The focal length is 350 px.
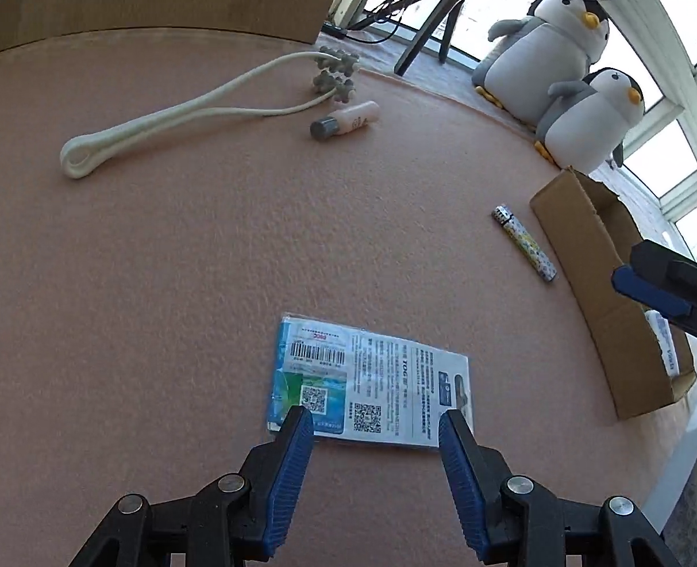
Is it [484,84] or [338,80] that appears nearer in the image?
[338,80]

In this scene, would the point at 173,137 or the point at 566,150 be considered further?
the point at 566,150

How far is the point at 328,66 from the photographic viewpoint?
0.264 meters

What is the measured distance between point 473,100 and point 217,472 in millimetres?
559

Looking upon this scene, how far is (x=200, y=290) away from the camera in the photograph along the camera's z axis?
0.160m

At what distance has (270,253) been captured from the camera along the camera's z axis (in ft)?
0.609

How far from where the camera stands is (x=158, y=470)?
0.112 m

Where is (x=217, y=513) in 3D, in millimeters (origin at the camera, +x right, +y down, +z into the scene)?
(-31, 50, 63)

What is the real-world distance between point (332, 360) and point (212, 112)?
0.588 ft

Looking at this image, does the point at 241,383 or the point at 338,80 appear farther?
the point at 338,80

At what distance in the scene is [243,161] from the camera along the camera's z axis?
0.213 metres

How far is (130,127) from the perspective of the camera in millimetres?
167

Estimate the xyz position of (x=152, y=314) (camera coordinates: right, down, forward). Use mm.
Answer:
(-90, 12, 144)

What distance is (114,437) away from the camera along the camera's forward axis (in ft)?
0.364

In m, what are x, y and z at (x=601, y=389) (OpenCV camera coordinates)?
(0.229, 0.090, 0.250)

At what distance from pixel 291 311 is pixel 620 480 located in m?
0.310

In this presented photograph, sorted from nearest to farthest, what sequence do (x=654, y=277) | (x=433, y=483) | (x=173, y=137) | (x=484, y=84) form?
1. (x=654, y=277)
2. (x=433, y=483)
3. (x=173, y=137)
4. (x=484, y=84)

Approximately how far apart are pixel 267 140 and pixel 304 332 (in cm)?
14.6

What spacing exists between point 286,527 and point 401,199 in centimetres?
22.5

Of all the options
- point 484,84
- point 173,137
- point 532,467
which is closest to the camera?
point 532,467

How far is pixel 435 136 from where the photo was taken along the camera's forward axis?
0.333m

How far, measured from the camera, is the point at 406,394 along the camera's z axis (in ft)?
0.546

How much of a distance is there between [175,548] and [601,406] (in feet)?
1.054
